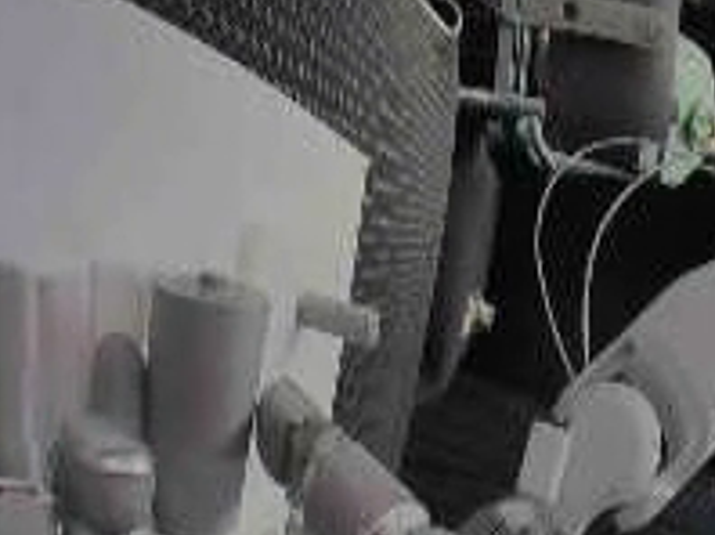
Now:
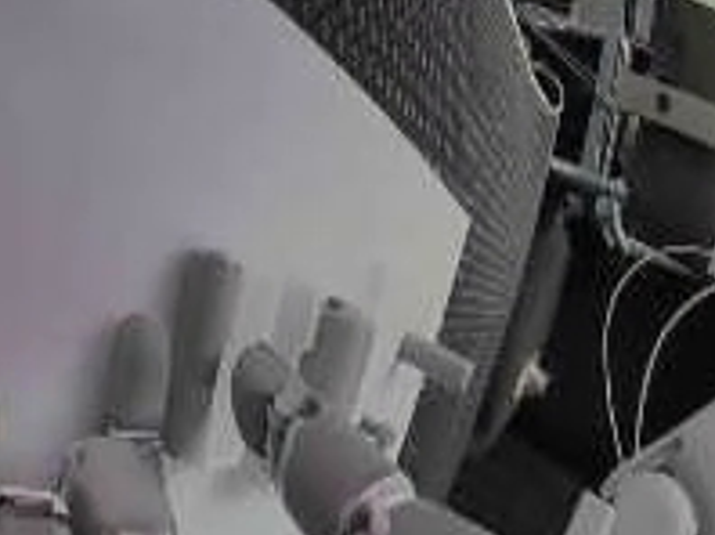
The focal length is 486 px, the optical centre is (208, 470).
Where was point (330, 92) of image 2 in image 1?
[148, 48]
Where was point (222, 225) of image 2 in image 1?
[20, 234]
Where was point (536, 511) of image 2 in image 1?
[497, 443]
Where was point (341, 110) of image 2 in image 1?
[167, 66]
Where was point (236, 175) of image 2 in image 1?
[29, 171]
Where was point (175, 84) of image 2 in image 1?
out of view
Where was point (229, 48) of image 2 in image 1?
out of view
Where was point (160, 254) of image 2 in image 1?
out of view
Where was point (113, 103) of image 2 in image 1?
out of view
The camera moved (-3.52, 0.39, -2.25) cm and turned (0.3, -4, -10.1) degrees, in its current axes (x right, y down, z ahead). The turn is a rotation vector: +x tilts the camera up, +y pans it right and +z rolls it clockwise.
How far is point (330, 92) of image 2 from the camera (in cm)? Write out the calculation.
In image 1: (148, 48)
Lens distortion: too large to triangulate
Depth by eye ≈ 15.3 cm
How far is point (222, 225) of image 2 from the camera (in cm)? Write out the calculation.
In image 1: (20, 234)
Lens distortion: too large to triangulate
Depth by eye ≈ 14.0 cm
